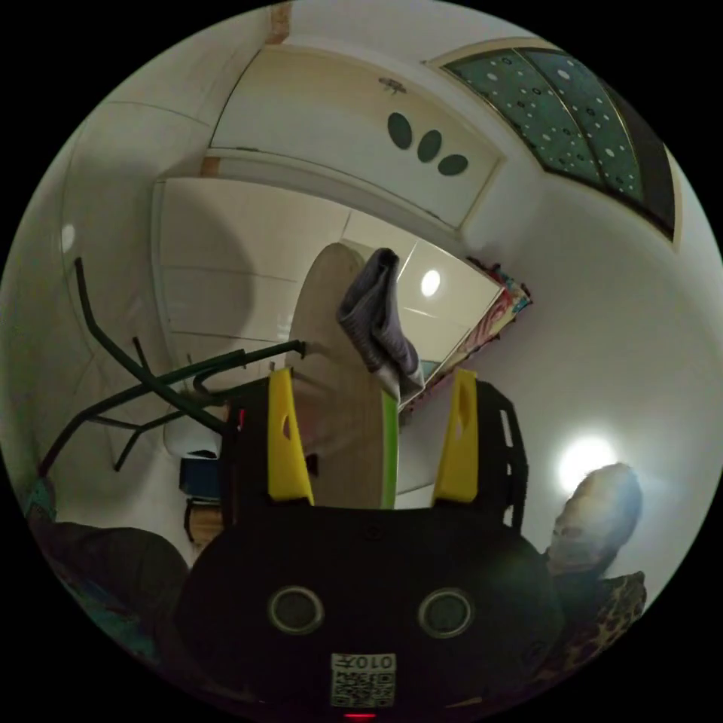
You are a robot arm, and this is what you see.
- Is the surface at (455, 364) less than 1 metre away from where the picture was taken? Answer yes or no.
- No.
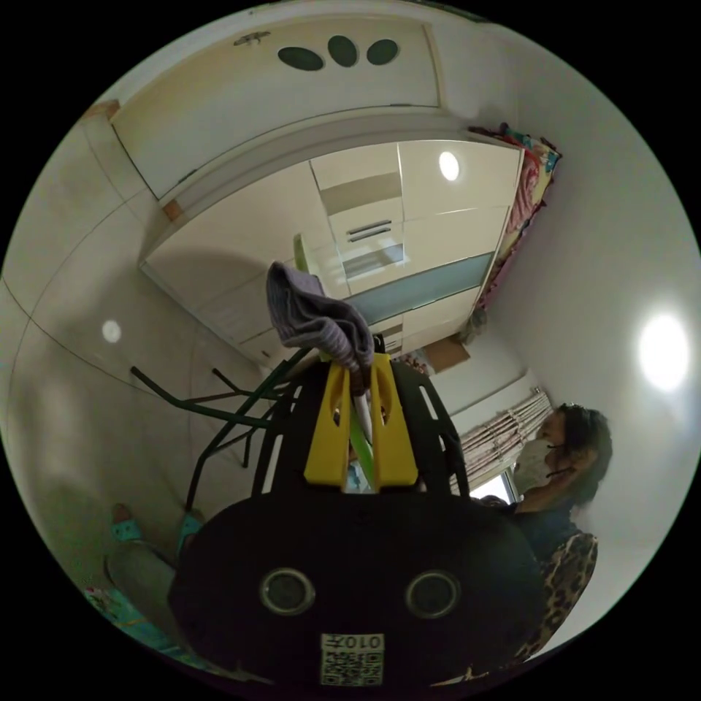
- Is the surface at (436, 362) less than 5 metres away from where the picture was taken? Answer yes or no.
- Yes.
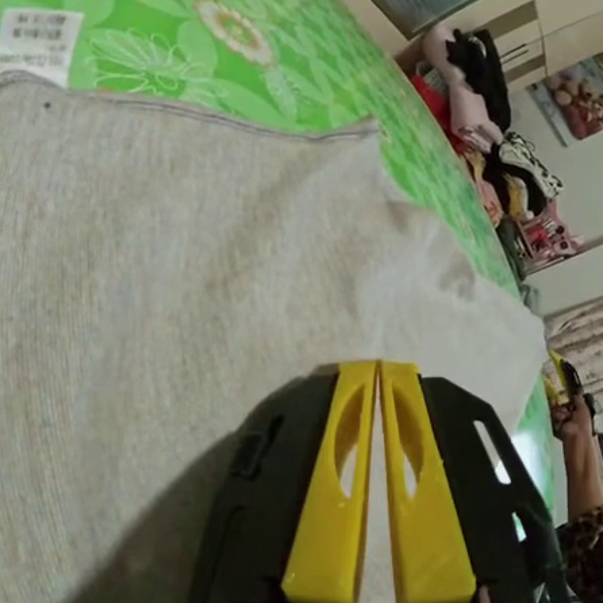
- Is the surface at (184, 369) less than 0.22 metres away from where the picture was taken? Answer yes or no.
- Yes.
